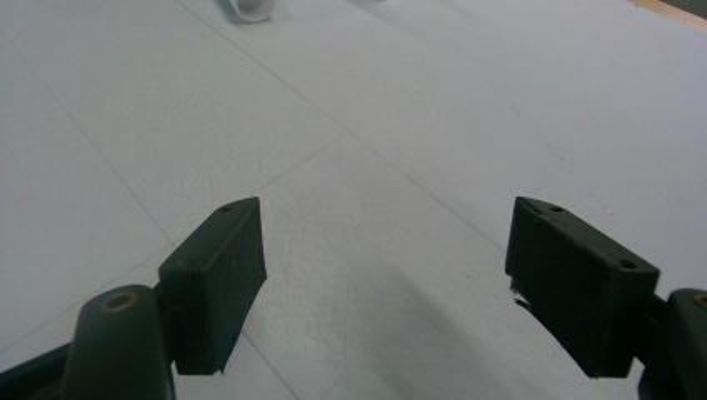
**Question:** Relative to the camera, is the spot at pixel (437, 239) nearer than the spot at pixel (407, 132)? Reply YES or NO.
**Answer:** YES

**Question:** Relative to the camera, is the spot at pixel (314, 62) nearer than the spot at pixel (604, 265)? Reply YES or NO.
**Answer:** NO

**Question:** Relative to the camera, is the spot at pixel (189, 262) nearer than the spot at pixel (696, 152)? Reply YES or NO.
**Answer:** YES

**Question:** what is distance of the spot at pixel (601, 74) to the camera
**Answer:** 9.3 in

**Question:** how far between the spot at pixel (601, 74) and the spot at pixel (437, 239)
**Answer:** 7.2 in

